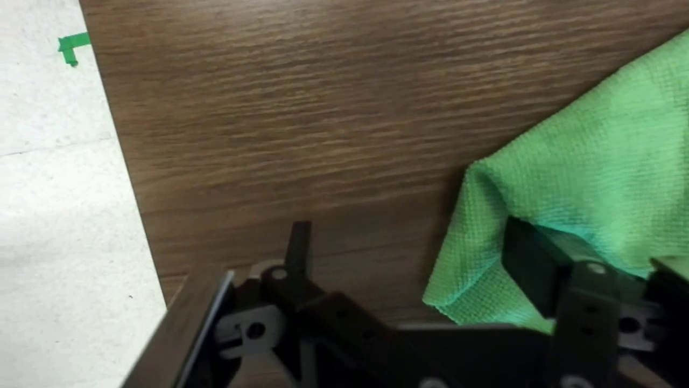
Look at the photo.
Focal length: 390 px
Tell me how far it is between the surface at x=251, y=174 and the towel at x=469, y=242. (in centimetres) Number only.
9.6
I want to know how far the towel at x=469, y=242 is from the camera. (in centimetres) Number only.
15.9
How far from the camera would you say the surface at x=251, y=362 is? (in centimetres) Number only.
20.0
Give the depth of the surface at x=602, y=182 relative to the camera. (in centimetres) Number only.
15.1
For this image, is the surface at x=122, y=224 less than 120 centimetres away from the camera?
Yep
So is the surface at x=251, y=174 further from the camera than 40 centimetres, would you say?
Nope
